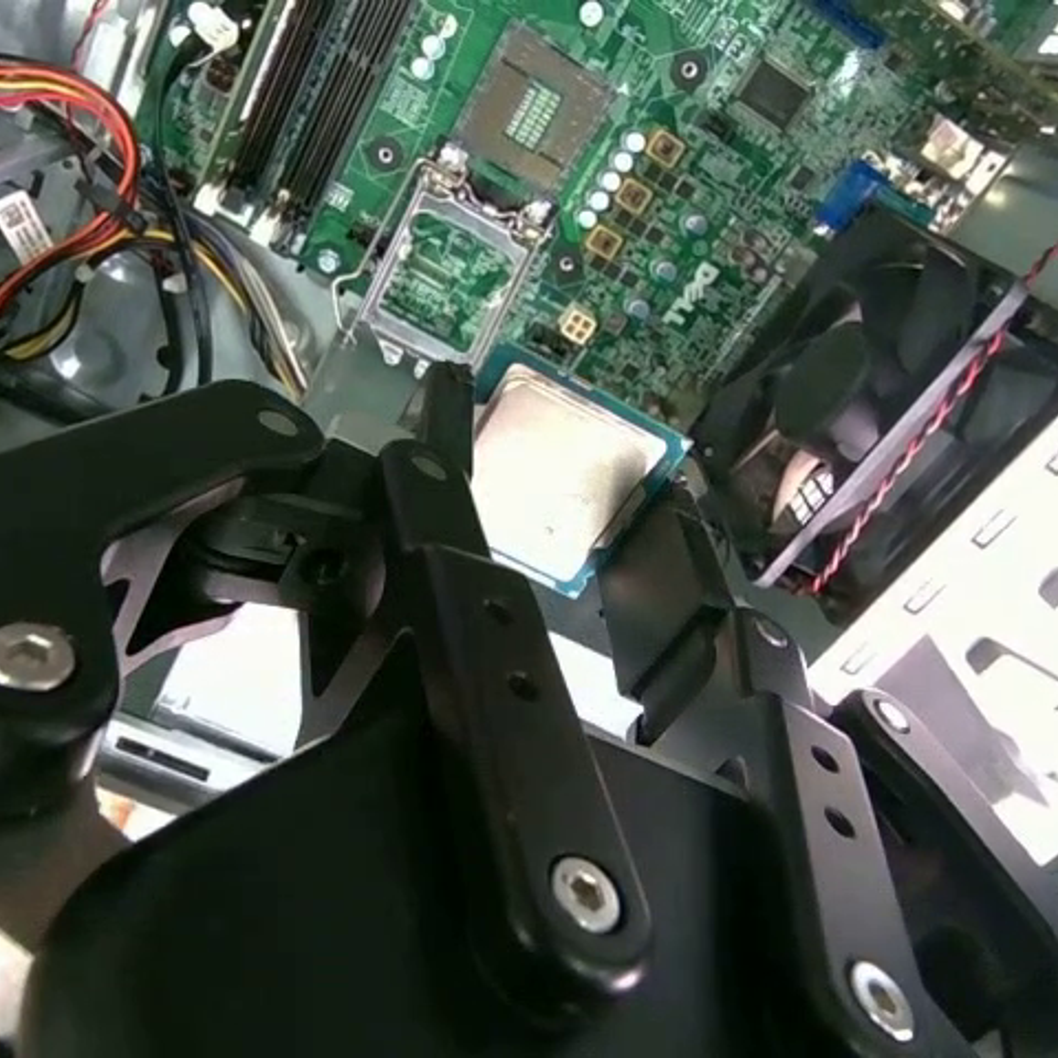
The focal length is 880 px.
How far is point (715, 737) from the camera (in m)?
0.107
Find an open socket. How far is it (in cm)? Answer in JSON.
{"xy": [543, 102], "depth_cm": 29.2}
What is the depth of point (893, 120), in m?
0.295
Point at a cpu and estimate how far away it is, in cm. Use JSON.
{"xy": [556, 470], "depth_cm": 14.8}
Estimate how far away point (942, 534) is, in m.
0.198
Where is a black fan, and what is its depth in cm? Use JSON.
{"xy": [865, 373], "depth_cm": 22.4}
